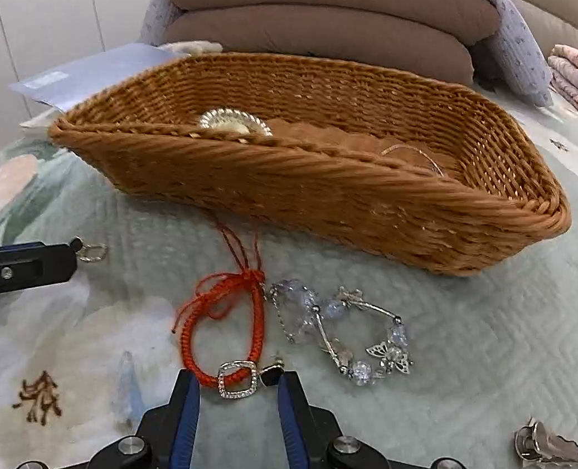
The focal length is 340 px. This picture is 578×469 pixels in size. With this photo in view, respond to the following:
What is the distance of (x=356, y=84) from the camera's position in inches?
10.30

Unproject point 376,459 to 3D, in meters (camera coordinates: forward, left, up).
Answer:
(0.067, -0.023, -0.052)

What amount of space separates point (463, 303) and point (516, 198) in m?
0.063

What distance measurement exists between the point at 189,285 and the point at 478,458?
0.149m

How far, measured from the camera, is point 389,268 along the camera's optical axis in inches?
6.65

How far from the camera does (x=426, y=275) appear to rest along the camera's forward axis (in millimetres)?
167

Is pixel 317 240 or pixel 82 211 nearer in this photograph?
pixel 317 240

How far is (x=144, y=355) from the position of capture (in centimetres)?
12.7

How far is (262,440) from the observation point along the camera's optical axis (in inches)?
4.07

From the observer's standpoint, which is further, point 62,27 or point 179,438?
point 62,27

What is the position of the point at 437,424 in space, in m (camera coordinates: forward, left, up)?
(0.108, -0.060, -0.069)

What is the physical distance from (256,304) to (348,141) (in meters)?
0.160

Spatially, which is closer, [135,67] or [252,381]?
[252,381]

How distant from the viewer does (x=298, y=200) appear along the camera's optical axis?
0.524 ft

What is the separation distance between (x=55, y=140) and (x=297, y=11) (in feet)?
1.771

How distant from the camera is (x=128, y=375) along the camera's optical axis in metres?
0.119

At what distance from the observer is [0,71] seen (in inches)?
28.62

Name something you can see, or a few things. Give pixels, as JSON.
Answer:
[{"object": "red braided cord bracelet", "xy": [224, 324]}, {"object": "silver clip", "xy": [550, 449]}]
